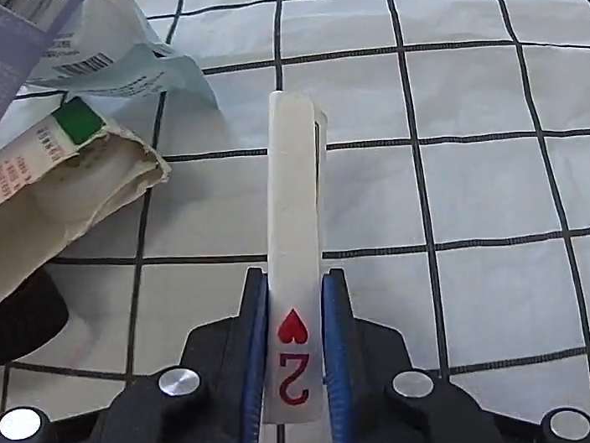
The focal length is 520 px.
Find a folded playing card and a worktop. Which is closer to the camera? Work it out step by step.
Folded playing card: pixel (292, 215), depth ≈ 12.6 cm
Worktop: pixel (588, 64), depth ≈ 18.0 cm
Compare the depths: 12.6 < 18.0
Answer: folded playing card
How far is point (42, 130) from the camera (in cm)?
15.2
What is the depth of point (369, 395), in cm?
7.5
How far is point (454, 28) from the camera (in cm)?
19.3
